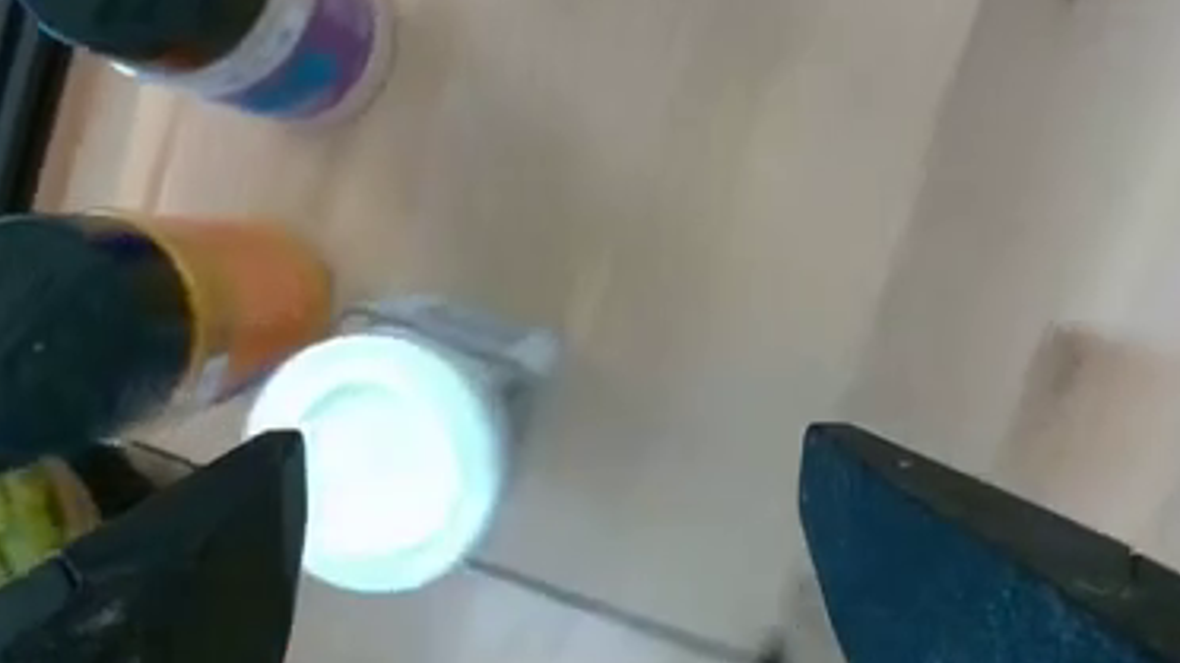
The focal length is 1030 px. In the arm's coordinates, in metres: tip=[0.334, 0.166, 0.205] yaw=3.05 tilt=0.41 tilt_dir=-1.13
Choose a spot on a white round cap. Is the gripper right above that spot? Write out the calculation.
White round cap: at (391, 407)
Spot straight below the gripper: (627, 363)
Offset right in the image ≈ -0.033 m
Offset up in the image ≈ 0.000 m
Image right, in the arm's axes = (cos(yaw), sin(yaw)) = (cos(3.05), sin(3.05)) = (-0.996, 0.091)
Image up, in the arm's axes = (-sin(yaw), cos(yaw)) = (-0.091, -0.996)
Move = offset right * image right + offset up * image up = -0.033 * (-0.996, 0.091) + 0.000 * (-0.091, -0.996) = (0.033, -0.003) m
New position = tip + move = (0.334, 0.166) + (0.033, -0.003) = (0.367, 0.163) m
Distance to move = sqrt(0.033^2 + (-0.003)^2) = 0.033 m
Lined up (within 0.02 m)? 0.033 >= 0.02, so no
